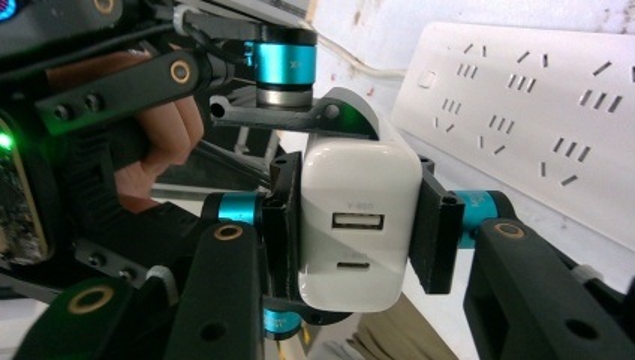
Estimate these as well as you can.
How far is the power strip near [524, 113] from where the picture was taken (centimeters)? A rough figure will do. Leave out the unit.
18
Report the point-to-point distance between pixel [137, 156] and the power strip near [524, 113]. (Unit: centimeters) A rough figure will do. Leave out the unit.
21
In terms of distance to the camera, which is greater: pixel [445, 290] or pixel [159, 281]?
pixel [445, 290]
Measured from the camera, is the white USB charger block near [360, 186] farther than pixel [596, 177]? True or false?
False
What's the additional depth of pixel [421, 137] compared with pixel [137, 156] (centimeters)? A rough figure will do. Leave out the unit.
10
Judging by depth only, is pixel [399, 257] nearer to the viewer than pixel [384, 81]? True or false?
True
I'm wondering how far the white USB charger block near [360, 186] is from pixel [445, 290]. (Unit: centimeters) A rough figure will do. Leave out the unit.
4
